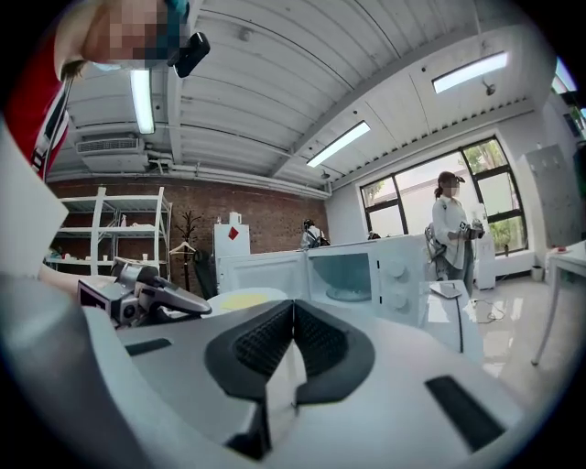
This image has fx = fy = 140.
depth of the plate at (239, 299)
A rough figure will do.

19cm.

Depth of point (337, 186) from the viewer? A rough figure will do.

337cm.

